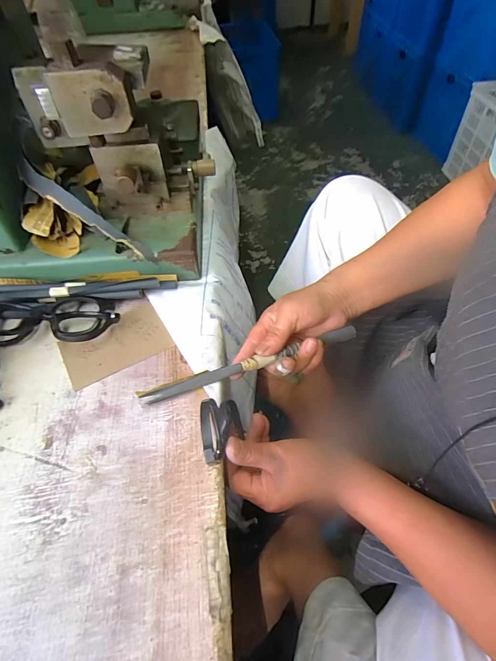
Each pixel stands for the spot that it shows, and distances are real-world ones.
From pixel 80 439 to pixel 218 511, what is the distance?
13.7 cm

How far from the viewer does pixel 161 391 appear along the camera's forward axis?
12.07 inches

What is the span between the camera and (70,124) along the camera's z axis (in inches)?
13.23

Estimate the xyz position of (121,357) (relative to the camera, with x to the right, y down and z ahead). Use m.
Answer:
(-0.128, 0.029, 0.350)

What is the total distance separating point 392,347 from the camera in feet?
1.48

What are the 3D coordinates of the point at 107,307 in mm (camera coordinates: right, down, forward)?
(-157, -23, 391)

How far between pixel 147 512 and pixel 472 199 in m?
0.39

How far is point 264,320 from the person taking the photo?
1.177ft

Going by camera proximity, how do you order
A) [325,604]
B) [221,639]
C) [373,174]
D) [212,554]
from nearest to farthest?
[221,639] < [212,554] < [325,604] < [373,174]

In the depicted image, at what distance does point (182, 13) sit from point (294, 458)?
148.5cm

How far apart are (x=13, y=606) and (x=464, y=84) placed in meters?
2.67

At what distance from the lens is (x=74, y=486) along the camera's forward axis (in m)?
0.27

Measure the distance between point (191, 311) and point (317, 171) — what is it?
2.05 metres

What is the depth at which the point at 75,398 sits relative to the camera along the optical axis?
32.2 centimetres

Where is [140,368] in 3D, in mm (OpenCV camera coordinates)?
(-107, 39, 342)

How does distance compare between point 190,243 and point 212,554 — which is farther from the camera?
point 190,243

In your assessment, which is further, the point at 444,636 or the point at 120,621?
the point at 444,636

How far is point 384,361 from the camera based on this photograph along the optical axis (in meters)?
0.46

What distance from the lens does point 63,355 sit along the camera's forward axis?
1.158 feet

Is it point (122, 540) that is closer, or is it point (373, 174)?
point (122, 540)

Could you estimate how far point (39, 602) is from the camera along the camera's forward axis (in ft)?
0.71

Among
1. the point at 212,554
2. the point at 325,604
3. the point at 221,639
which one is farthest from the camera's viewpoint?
the point at 325,604

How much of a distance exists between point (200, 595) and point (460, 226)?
0.37m
